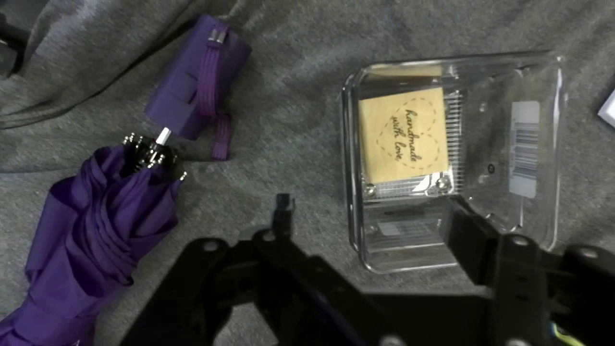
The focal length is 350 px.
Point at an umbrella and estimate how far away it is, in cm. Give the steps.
Pixel: (101, 226)
Edge pixels: (42, 210), (132, 273)
Apparent size = sqrt((132 - 42)^2 + (273 - 210)^2) = 110 px
Actual size ≈ 6.7 cm
Distance = focal length * actual size / apparent size = 350 * 6.7 / 110 = 21.3 cm
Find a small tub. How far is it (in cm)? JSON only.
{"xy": [456, 146], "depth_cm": 27.0}
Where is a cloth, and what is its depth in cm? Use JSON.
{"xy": [293, 154], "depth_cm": 27.0}
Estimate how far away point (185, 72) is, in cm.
21.8
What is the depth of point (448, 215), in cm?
16.0
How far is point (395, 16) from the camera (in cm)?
25.4
